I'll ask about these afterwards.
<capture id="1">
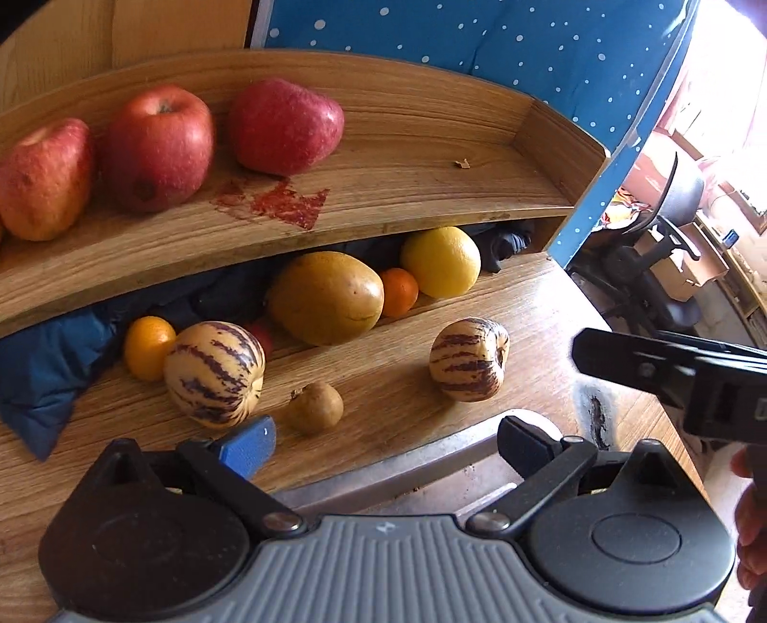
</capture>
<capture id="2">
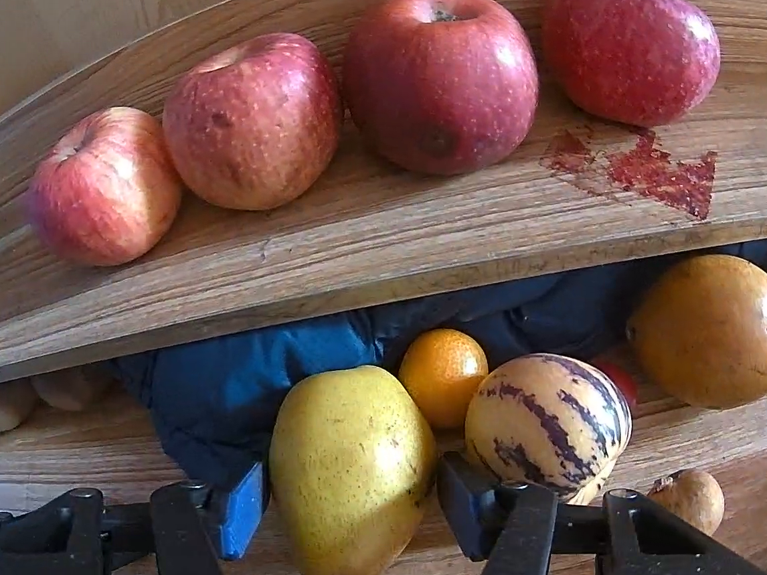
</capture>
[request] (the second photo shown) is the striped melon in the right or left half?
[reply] right
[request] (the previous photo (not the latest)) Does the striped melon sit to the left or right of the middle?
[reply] left
